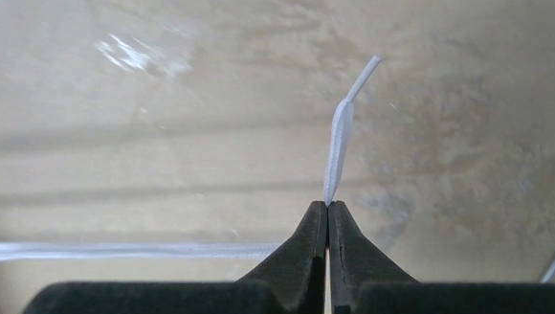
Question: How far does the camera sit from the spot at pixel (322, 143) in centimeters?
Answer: 22.3 centimetres.

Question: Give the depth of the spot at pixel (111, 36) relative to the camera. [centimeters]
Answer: 21.8 centimetres.

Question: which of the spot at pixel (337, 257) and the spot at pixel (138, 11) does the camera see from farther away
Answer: The spot at pixel (138, 11).

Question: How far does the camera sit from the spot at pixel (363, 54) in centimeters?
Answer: 21.2 centimetres.

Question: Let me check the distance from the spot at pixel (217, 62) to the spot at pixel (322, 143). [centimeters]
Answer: 6.8 centimetres.

